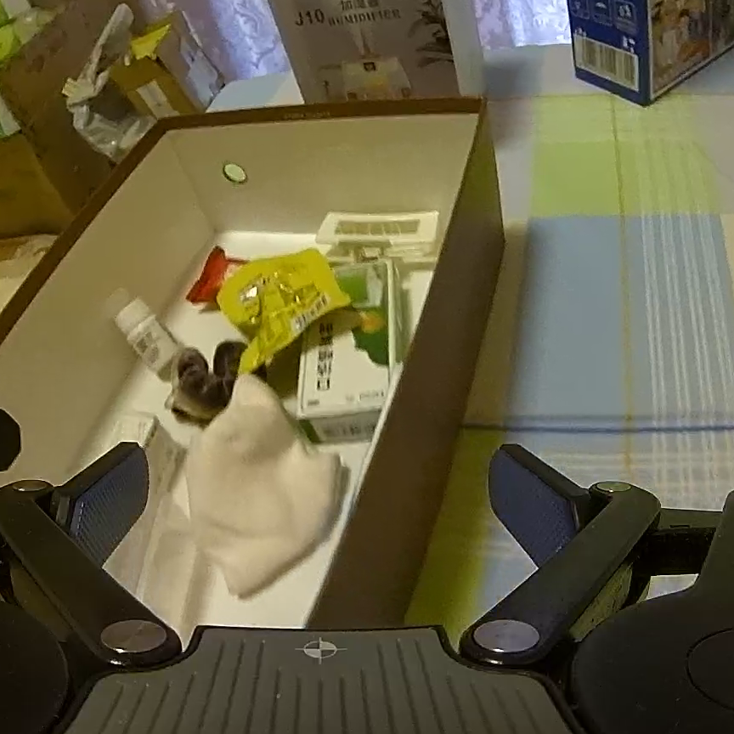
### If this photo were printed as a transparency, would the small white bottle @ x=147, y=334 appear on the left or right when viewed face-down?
right

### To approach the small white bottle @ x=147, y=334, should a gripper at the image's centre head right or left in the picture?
left

